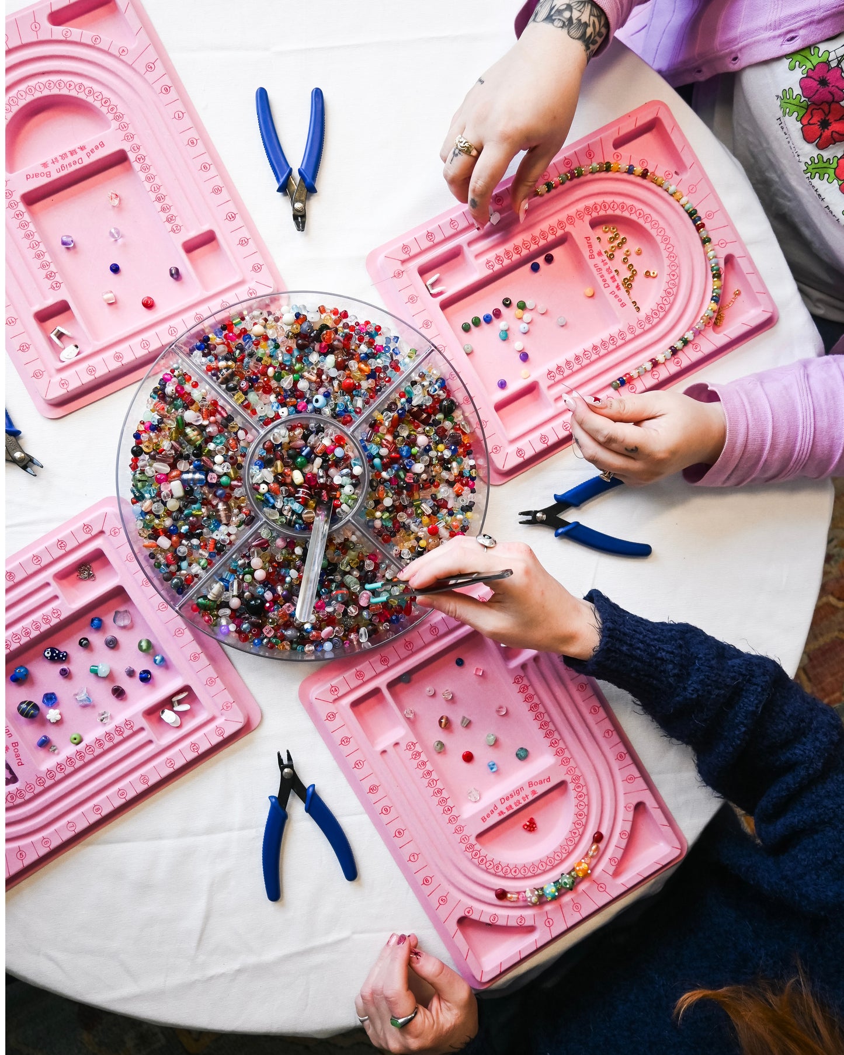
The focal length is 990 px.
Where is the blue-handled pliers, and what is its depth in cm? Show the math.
Pixel: (282, 820)
Edges: (277, 900), (288, 751)
Apparent size = √((288 - 277)² + (900 - 751)²) = 149 px
Actual size ≈ 13.3 cm
Depth = focal length · actual size / apparent size = 990 · 13.3 / 149 = 88.4 cm
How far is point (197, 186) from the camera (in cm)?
88.7
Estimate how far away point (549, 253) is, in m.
0.932
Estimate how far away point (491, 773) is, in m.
0.910
